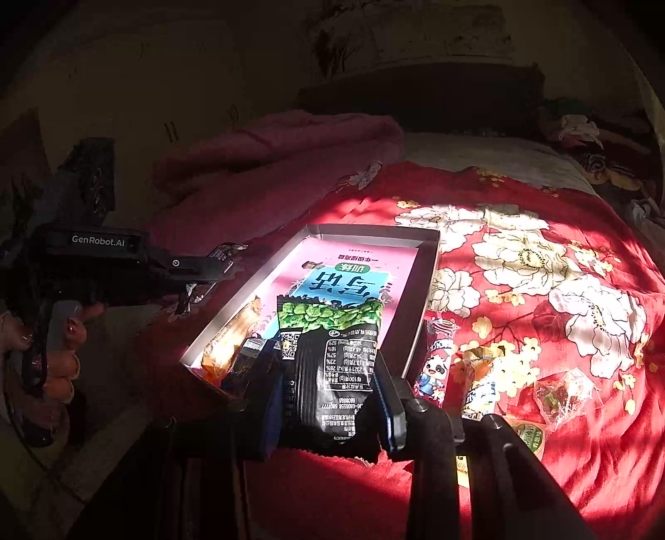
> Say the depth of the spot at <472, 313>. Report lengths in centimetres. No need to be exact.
Close to 23 centimetres.
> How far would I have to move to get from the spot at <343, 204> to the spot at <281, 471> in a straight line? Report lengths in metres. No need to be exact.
That's roughly 0.49 metres.
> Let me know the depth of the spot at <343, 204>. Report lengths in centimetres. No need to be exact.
Roughly 52 centimetres from the viewpoint.
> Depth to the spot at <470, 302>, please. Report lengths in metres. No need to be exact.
0.24 metres, roughly.
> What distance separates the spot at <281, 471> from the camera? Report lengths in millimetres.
Around 162 millimetres.
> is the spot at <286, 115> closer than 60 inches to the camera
yes
